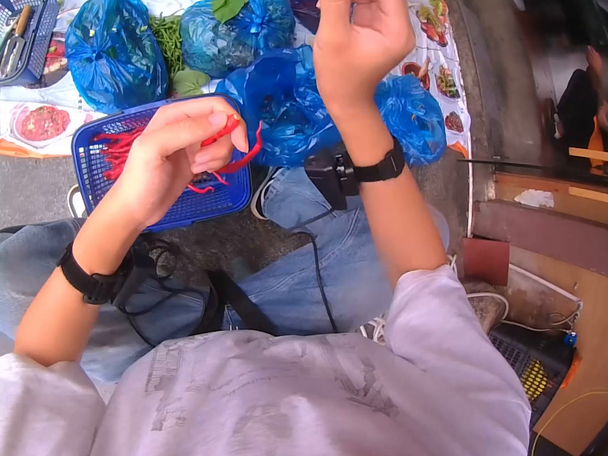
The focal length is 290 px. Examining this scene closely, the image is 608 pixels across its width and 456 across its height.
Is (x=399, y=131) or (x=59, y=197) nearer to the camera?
(x=59, y=197)

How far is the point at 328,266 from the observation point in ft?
1.544

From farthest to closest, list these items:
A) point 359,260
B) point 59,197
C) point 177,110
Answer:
point 59,197, point 359,260, point 177,110

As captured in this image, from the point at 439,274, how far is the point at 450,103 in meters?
1.301

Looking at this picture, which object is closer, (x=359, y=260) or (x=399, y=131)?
(x=359, y=260)

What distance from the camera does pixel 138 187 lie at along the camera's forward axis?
18.9cm

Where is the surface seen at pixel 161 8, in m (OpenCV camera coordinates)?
(-0.356, -0.616, 0.547)

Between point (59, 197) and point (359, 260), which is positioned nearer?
point (359, 260)

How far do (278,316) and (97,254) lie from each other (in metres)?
0.320

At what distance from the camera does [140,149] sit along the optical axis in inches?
6.90

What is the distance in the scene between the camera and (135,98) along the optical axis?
0.530m

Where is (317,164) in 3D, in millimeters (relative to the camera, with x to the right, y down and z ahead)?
(14, -60, 271)

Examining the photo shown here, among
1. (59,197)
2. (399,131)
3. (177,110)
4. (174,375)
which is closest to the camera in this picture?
(177,110)

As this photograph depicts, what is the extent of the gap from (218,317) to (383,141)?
1.176ft

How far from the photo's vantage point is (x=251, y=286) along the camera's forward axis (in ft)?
1.648

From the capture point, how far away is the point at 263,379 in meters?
0.248

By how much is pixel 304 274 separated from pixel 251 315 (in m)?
0.113

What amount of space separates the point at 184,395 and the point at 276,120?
702 mm

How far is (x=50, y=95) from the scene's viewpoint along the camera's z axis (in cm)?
45.0

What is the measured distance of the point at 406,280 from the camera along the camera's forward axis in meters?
0.313

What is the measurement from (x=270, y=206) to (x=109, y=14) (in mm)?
629

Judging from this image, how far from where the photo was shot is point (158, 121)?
197 millimetres

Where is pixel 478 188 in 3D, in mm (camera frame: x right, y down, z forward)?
(996, -201, 1385)
